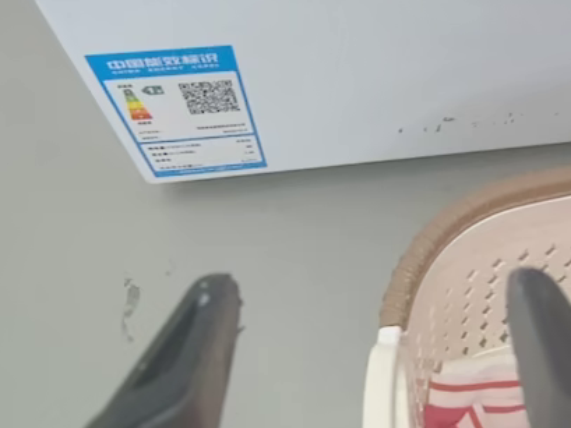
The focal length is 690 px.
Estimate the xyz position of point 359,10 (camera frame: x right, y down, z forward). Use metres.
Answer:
(0.035, -0.095, 0.322)

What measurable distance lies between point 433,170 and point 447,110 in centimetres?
7.0

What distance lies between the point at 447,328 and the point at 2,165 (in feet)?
1.14

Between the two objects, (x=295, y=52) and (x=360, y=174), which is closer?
(x=295, y=52)

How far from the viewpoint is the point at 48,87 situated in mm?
552

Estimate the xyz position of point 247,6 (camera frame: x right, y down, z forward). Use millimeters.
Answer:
(-16, -94, 319)

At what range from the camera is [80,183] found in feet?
1.65

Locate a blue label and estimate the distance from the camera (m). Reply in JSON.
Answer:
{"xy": [179, 109], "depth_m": 0.387}

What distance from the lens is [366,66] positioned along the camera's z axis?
35.6 centimetres

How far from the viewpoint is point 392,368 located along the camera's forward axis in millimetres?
232

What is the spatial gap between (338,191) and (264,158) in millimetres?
58

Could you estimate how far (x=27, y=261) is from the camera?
479mm

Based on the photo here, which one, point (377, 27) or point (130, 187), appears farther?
point (130, 187)

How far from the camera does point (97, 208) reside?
490 mm

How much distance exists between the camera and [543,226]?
0.29 meters

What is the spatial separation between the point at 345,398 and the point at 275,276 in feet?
0.30

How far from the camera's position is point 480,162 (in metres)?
0.45
